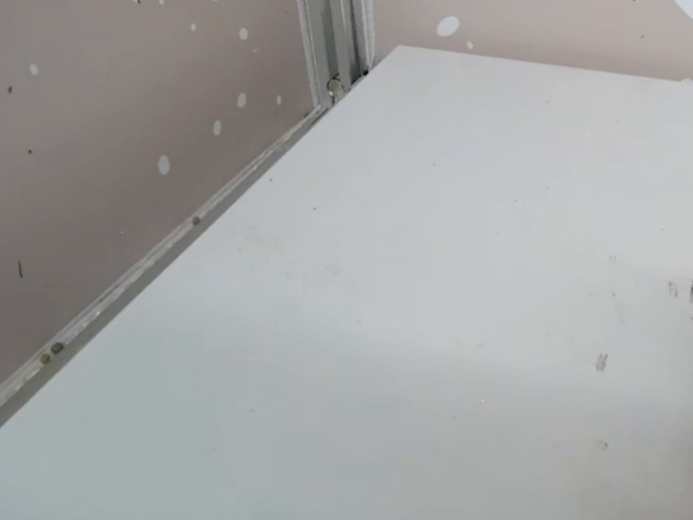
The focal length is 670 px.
> Point (67, 372) is how far from the camera in mm? Return JSON.
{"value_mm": 296}
> depth from camera for point (335, 254)
Use mm. Return JSON.
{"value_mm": 331}
> Is point (98, 156) farther from the camera than point (441, 294), or is it the other way around? Return JSON.
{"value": "point (98, 156)"}
> Find which of point (649, 477) and point (21, 369) lies farther from the camera. Return JSON.
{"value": "point (21, 369)"}
> What distance is point (286, 413) from the camera at in mm? Return JSON.
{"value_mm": 262}
